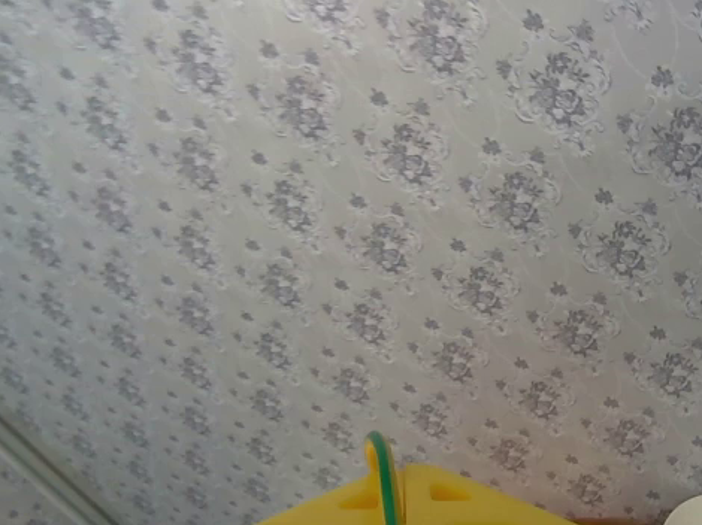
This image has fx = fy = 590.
The distance from the camera to the spot at pixel x=623, y=61 is 35.0 cm.
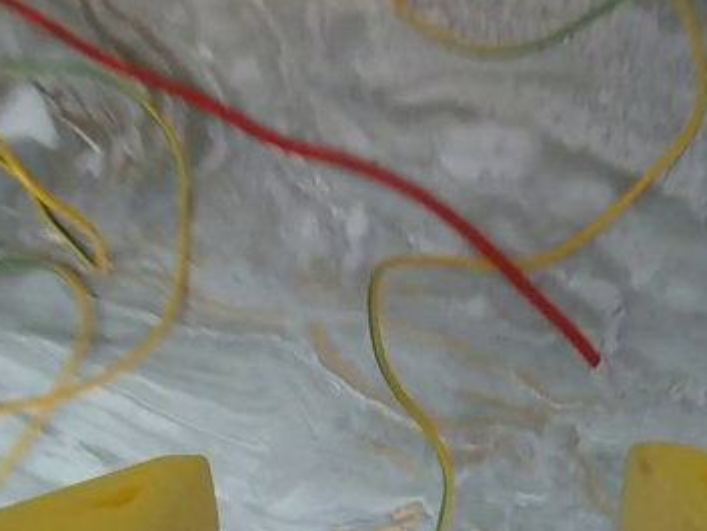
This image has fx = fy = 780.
The distance from the camera to the spot at pixel x=675, y=67 is 17.8 cm.
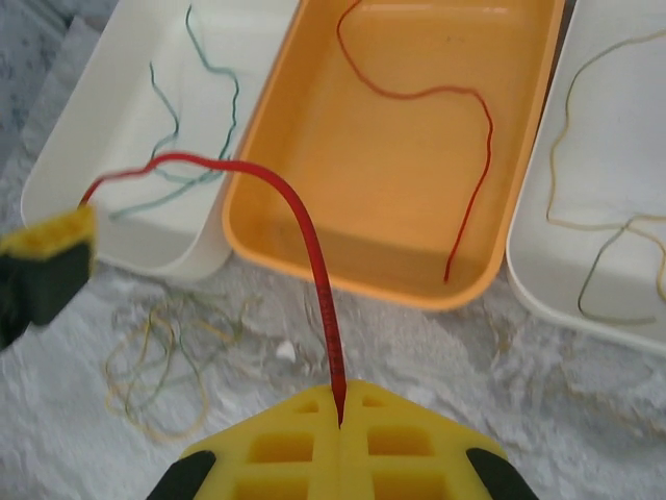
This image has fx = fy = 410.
The distance from the camera to the spot at pixel x=542, y=472 is 31.2 cm.
